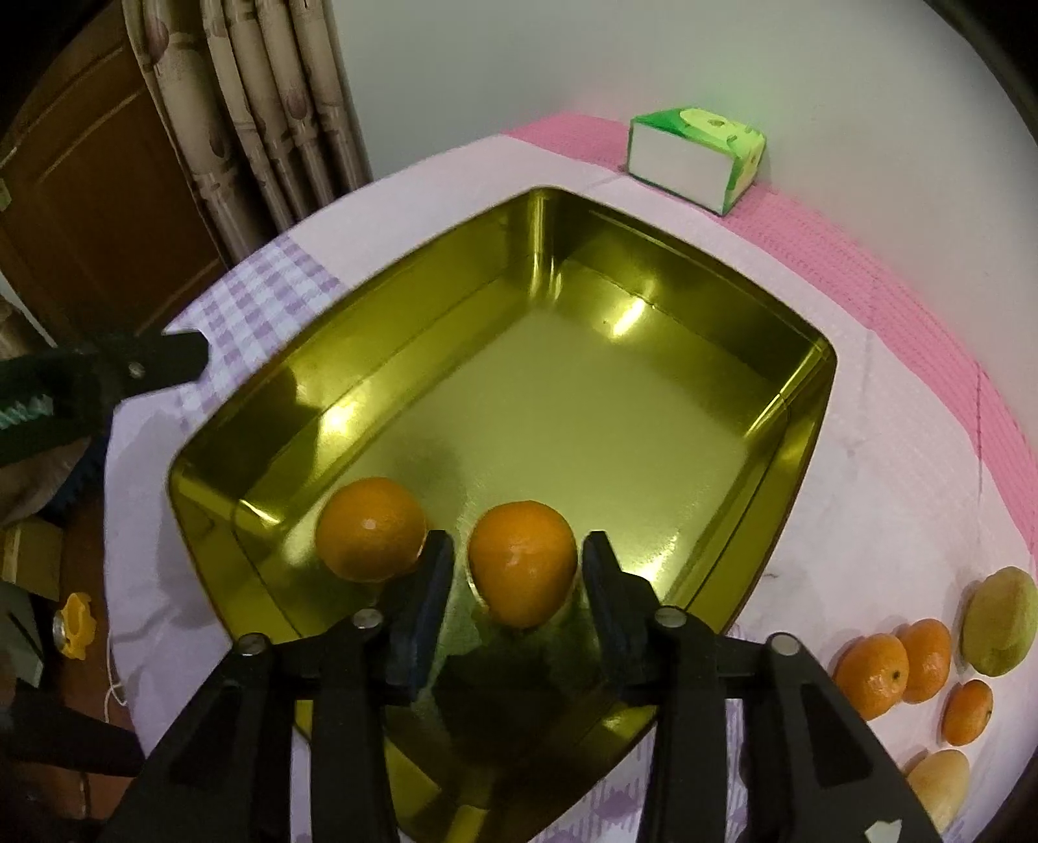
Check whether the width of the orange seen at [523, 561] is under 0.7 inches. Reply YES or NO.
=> NO
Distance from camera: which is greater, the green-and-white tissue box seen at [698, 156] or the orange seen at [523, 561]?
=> The farther one is the green-and-white tissue box.
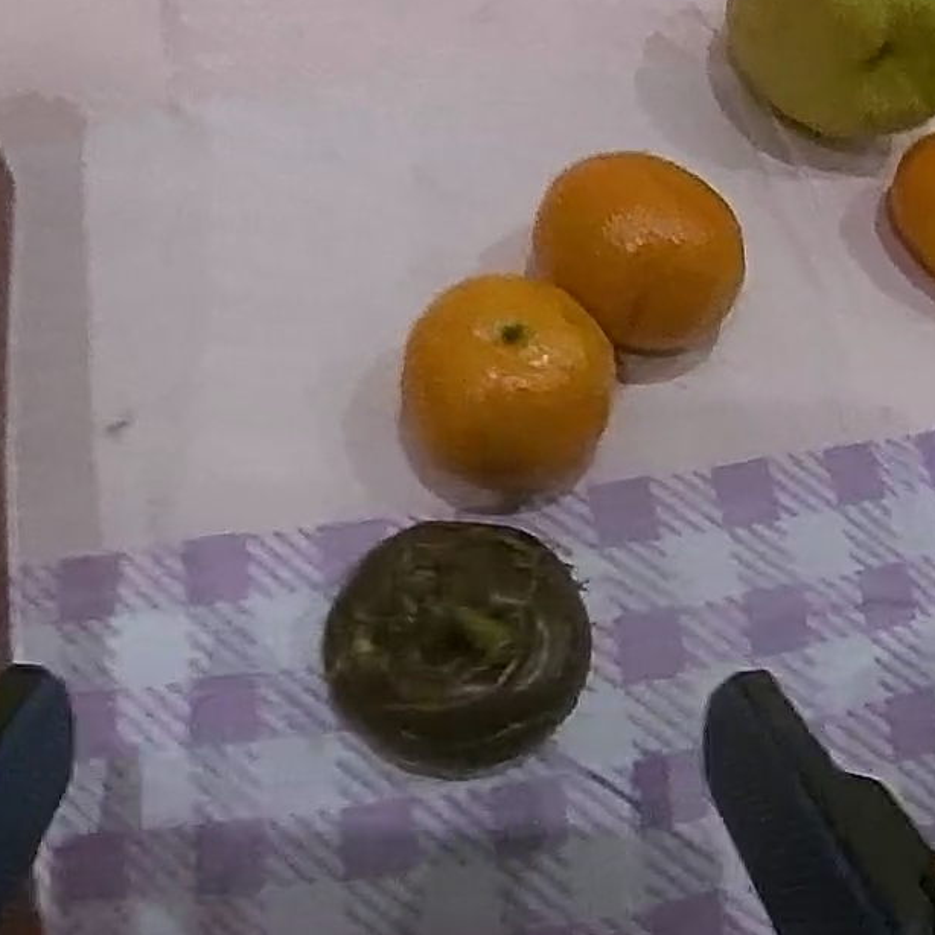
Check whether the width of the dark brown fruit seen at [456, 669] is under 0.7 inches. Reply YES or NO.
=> NO
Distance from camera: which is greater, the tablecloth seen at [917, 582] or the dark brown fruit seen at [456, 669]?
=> The farther one is the tablecloth.
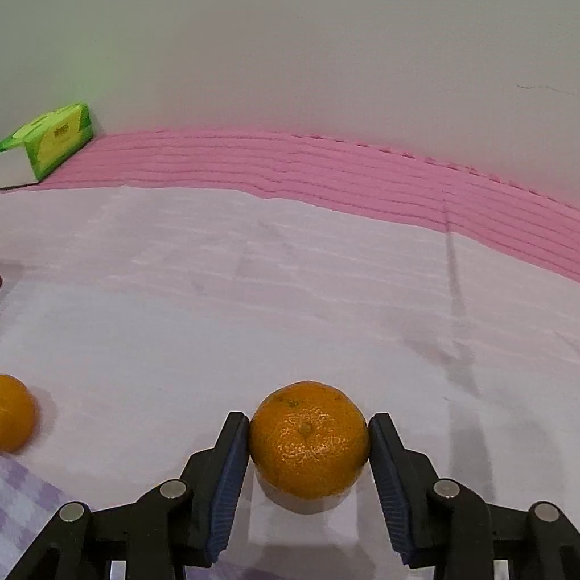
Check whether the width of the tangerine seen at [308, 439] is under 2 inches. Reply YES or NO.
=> YES
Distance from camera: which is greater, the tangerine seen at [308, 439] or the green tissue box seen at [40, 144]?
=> The farther one is the green tissue box.
